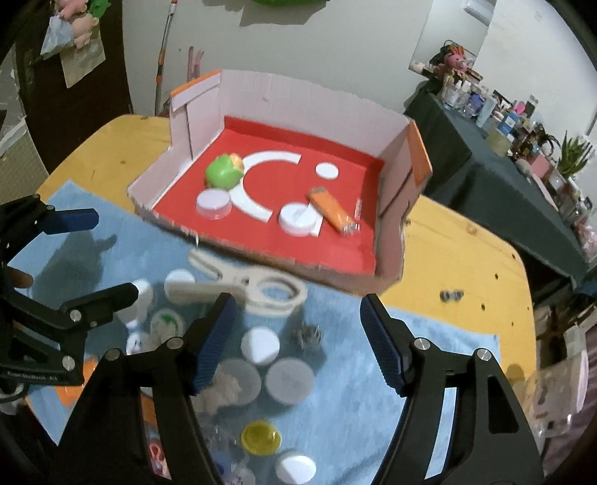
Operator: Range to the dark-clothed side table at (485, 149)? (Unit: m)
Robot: Approx. 0.489 meters
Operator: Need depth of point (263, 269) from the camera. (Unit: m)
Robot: Approx. 0.195 meters
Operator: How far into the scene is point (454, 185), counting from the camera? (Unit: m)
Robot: Approx. 0.497 meters
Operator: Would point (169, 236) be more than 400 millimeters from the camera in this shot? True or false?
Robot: False
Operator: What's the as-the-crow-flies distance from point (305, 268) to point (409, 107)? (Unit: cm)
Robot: Approx. 112.2 centimeters
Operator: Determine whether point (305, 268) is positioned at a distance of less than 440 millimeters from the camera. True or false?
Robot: True
